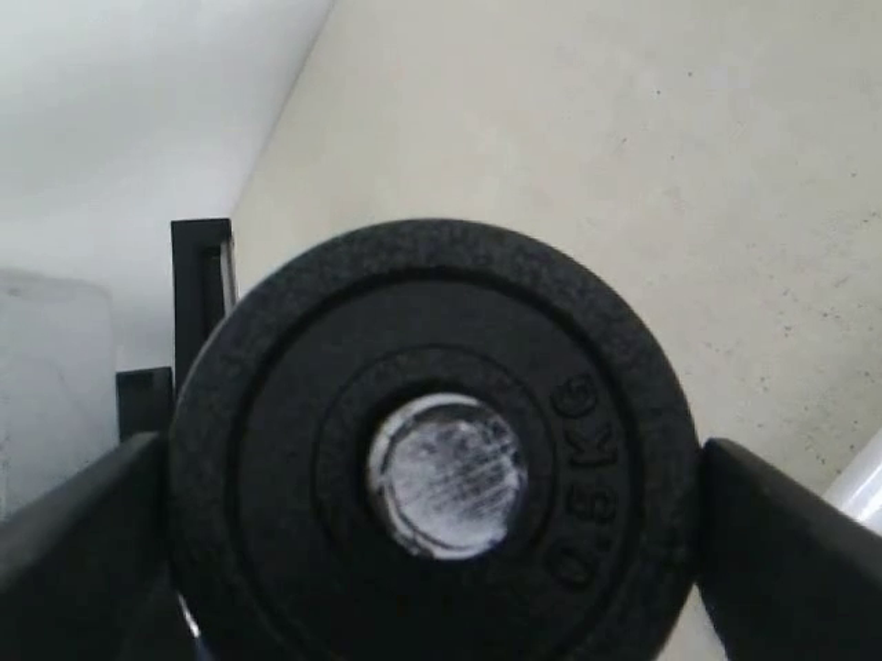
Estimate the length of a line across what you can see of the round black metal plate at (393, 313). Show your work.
True size ≈ 6.9 cm
Edge pixels: (172, 439), (695, 439)
Apparent size = 695 - 172 = 523 px
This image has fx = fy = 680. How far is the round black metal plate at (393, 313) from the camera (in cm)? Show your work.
Distance = focal length · true size / apparent size = 680 · 6.9 / 523 = 9.0 cm
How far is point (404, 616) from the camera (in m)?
0.066
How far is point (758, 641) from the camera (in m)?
0.082
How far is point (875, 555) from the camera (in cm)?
6.9
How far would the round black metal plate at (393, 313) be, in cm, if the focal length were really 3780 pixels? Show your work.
Distance = focal length · true size / apparent size = 3780 · 6.9 / 523 = 49.9 cm
